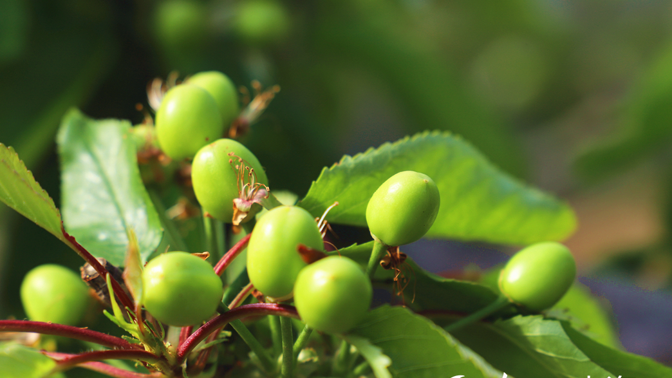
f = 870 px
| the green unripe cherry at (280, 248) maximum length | 1.2 cm |
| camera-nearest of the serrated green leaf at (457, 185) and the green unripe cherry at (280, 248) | the green unripe cherry |
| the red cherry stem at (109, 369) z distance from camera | 13.1 cm |
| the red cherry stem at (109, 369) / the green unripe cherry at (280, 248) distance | 3.7 cm |
